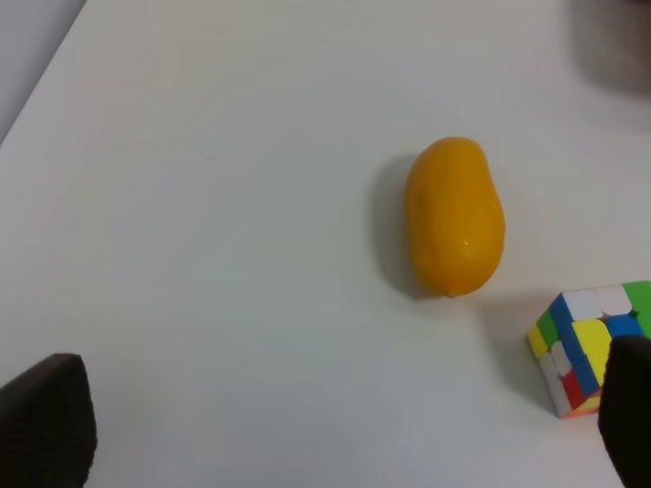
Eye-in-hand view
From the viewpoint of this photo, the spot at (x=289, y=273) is 302 millimetres away.
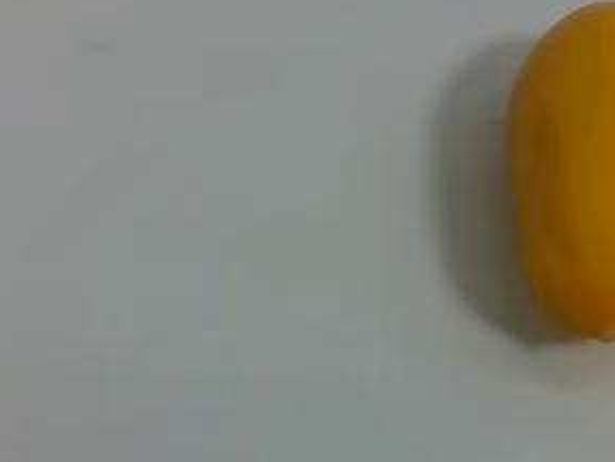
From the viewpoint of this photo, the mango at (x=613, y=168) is 255 millimetres away.
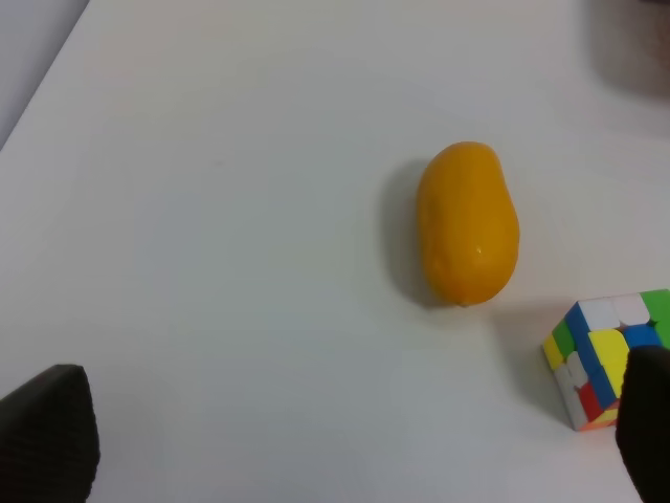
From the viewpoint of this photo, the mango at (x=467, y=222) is 278 millimetres away.
